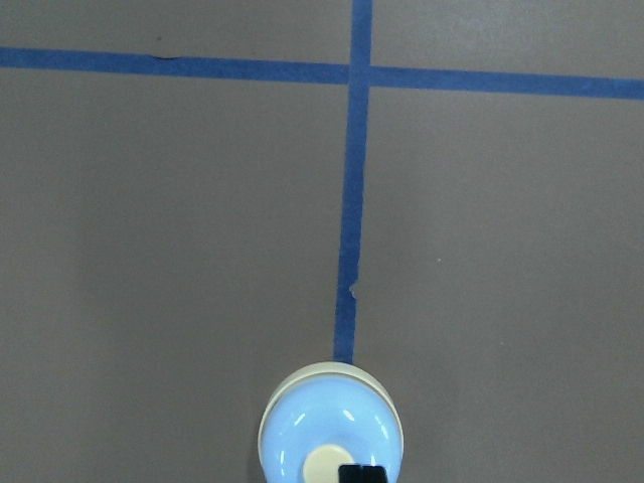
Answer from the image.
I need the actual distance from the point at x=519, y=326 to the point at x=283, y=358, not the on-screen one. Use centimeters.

11.3 centimeters

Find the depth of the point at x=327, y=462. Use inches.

6.9 inches

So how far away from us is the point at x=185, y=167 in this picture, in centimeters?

22.4 centimeters

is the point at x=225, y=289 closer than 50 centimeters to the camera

Yes

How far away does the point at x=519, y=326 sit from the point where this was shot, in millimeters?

220 millimeters

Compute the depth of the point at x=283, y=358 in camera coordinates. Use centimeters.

22.0 centimeters

